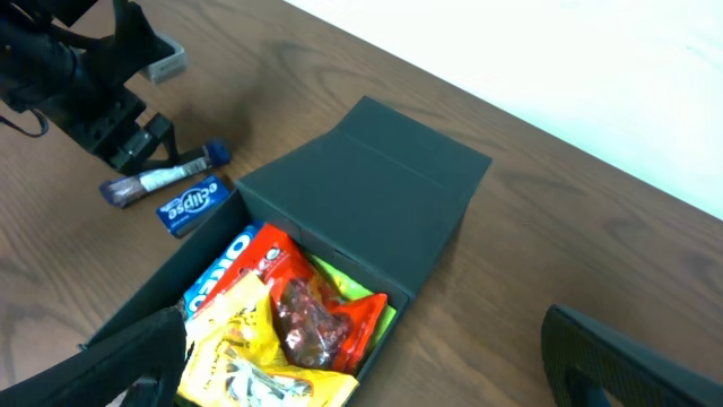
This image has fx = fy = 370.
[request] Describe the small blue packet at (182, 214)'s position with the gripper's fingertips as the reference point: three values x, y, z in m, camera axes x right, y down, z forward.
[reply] [-0.195, -0.021, 0.310]
